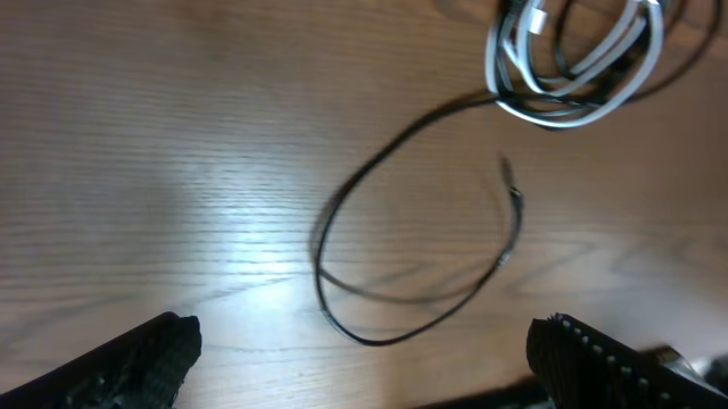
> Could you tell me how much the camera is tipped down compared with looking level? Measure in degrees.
Roughly 57 degrees
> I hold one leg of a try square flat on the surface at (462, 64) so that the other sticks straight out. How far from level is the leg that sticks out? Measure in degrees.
Roughly 90 degrees
